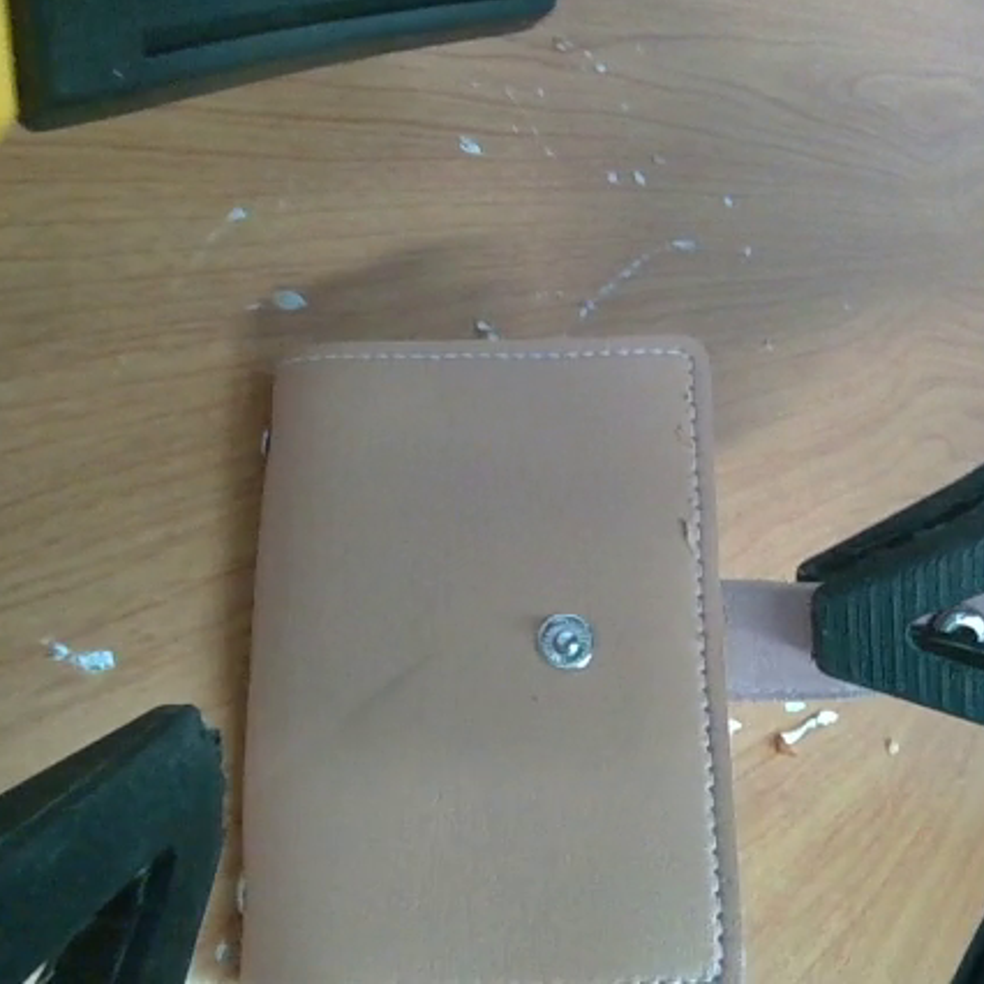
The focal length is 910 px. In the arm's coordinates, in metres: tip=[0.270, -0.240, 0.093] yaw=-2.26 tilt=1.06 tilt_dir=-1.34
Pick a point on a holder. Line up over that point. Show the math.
Holder: at (476, 661)
Where the gripper would land: (289, 757)
Offset right in the image ≈ 0.020 m
Offset up in the image ≈ 0.015 m
Image right, in the arm's axes = (cos(yaw), sin(yaw)) = (cos(-2.26), sin(-2.26)) = (-0.636, -0.772)
Image up, in the arm's axes = (-sin(yaw), cos(yaw)) = (0.772, -0.636)
Move = offset right × image right + offset up × image up = 0.020 × (-0.636, -0.772) + 0.015 × (0.772, -0.636) = (-0.001, -0.025) m
Goal = tip + move = (0.270, -0.240) + (-0.001, -0.025) = (0.269, -0.265) m
Length of the move = √((-0.001)² + (-0.025)²) = 0.025 m
Lined up already (within 0.02 m)? 0.025 ≥ 0.02, so no
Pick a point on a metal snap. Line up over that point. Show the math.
Metal snap: at (564, 638)
Where the gripper would land: (289, 757)
Offset right in the image ≈ 0.030 m
Offset up in the image ≈ 0.018 m
Image right, in the arm's axes = (cos(yaw), sin(yaw)) = (cos(-2.26), sin(-2.26)) = (-0.636, -0.772)
Image up, in the arm's axes = (-sin(yaw), cos(yaw)) = (0.772, -0.636)
Move = offset right × image right + offset up × image up = 0.030 × (-0.636, -0.772) + 0.018 × (0.772, -0.636) = (-0.005, -0.035) m
Goal = tip + move = (0.270, -0.240) + (-0.005, -0.035) = (0.265, -0.275) m
Length of the move = √((-0.005)² + (-0.035)²) = 0.035 m
Lined up already (within 0.02 m)? 0.035 ≥ 0.02, so no
